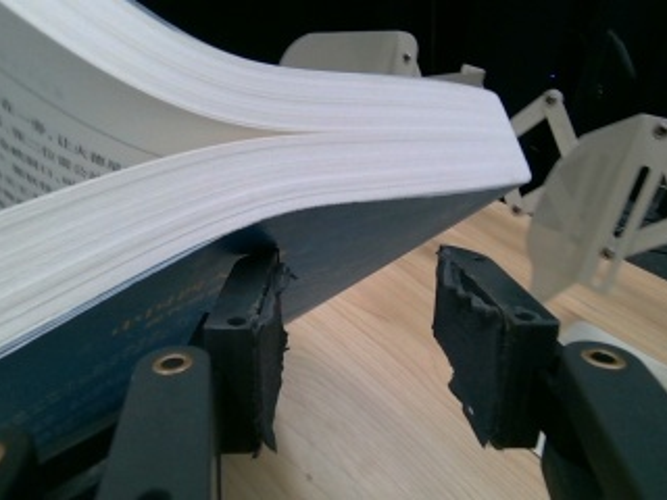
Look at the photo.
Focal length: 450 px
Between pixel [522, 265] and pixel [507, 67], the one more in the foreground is pixel [522, 265].
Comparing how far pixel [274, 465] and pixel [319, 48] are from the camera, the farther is pixel [319, 48].
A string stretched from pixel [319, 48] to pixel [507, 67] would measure 1134 mm.
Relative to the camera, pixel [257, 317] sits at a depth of 72 mm.
